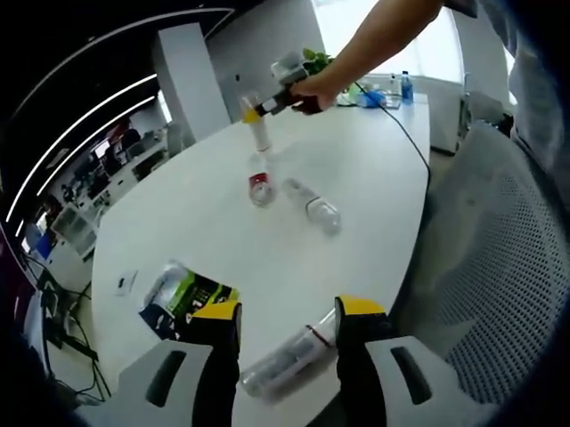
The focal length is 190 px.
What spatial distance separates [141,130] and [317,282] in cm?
538.5

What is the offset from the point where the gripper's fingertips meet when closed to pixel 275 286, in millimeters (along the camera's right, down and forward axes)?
(-12, 33, 82)

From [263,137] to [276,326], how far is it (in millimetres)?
403

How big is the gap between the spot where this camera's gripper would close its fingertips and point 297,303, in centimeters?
7.5

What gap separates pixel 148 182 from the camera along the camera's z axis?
71.2cm

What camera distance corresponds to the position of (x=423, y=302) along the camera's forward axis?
14.3cm

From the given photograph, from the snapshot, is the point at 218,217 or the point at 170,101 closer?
the point at 218,217

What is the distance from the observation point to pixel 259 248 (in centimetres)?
25.5

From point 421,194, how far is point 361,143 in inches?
9.63

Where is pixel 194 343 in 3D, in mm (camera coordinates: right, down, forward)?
(-41, 56, 60)

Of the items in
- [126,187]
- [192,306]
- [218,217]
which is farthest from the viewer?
[126,187]

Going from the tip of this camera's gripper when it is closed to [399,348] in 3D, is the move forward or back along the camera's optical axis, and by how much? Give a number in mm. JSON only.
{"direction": "back", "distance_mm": 75}

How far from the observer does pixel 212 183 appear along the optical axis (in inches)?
18.09

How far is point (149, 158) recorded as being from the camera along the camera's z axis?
73.43 inches

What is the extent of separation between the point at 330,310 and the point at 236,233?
186mm

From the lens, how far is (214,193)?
414mm

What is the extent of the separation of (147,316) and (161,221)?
0.844 feet

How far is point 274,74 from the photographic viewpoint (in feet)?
1.065

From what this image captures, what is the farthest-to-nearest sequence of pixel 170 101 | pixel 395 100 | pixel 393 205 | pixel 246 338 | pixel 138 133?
pixel 138 133
pixel 170 101
pixel 395 100
pixel 393 205
pixel 246 338

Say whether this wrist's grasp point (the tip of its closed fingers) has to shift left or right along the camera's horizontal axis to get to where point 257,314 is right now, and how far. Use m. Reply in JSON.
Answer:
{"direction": "left", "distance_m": 0.031}

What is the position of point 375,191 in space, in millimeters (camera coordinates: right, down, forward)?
(145, -37, 290)

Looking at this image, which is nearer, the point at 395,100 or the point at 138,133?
the point at 395,100

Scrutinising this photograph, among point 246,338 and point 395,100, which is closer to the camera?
point 246,338

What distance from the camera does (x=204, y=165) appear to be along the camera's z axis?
1.976 feet

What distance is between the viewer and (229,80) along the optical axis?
9.012 feet

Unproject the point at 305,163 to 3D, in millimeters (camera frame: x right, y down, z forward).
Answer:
(40, -115, 420)

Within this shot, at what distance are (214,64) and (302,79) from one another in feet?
12.414
